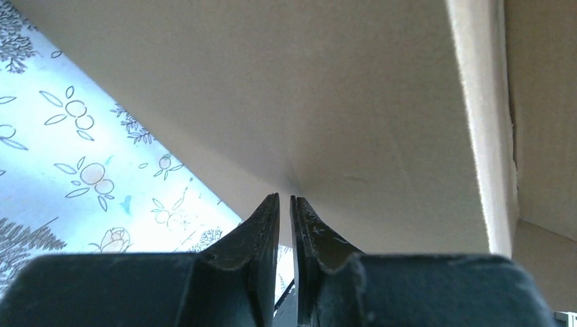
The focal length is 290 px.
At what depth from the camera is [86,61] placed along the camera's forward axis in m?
0.149

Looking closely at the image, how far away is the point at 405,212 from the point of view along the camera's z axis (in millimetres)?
116

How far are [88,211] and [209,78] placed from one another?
11.7cm

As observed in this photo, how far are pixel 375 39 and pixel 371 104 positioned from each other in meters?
0.020

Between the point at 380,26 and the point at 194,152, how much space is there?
13.9 cm

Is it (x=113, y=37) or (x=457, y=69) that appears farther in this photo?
(x=113, y=37)

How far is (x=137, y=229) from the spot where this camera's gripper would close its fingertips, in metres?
0.104

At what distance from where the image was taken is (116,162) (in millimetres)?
175

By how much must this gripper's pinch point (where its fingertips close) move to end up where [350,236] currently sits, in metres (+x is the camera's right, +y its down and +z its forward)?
(0.036, 0.020, 0.011)

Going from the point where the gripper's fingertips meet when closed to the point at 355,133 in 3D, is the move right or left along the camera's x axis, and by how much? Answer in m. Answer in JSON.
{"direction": "right", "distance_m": 0.023}

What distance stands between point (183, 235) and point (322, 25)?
18.3cm

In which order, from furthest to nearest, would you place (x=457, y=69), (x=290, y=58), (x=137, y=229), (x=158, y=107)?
(x=137, y=229)
(x=158, y=107)
(x=290, y=58)
(x=457, y=69)

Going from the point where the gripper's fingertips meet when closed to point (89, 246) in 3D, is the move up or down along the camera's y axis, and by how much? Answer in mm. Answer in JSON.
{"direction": "down", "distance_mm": 27}

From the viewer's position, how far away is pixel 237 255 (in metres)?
0.074

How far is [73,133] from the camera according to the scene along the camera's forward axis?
15.8cm

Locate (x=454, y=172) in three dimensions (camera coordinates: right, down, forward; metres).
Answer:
(0.049, 0.002, 0.087)

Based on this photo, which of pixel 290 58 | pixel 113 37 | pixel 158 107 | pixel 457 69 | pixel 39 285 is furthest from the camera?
pixel 158 107

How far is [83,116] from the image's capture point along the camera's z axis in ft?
0.530

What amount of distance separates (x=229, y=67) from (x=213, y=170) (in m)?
0.099

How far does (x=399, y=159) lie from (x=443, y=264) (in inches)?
2.56

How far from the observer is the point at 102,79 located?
6.18 inches

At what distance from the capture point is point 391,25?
6.2cm

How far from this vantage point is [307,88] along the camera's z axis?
88 millimetres

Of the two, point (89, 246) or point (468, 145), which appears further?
point (89, 246)

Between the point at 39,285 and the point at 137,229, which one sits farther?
the point at 137,229

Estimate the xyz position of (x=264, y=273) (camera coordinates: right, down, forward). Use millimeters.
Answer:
(-8, 32, 87)

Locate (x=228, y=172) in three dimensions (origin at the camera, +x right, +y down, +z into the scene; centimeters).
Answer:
(-3.7, 0.3, 17.6)
